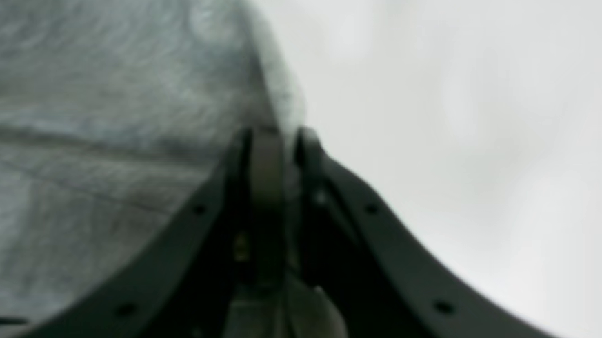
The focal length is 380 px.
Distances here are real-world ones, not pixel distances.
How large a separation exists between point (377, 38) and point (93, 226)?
14.5cm

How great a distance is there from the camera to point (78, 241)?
12.9 cm

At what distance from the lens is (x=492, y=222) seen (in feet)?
0.573

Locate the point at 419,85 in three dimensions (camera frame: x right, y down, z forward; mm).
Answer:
(55, -39, 179)

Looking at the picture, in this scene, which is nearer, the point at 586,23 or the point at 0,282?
the point at 0,282

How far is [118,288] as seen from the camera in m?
0.061

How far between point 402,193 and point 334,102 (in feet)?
0.170

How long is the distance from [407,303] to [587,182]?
0.543ft

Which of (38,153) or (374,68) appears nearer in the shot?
(38,153)

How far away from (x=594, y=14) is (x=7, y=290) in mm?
276

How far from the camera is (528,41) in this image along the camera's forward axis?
18.2 cm

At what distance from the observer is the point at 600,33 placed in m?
0.184

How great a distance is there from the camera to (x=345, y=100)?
0.580 feet

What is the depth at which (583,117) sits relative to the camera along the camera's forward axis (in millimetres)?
181

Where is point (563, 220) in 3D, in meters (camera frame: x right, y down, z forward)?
(0.119, 0.024, 0.176)

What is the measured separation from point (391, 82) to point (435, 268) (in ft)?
0.412

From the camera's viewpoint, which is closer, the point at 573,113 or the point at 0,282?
the point at 0,282

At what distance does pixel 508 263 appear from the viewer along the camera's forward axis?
0.174 meters

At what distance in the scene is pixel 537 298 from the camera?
173mm

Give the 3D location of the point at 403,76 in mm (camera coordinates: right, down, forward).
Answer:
(47, -43, 179)
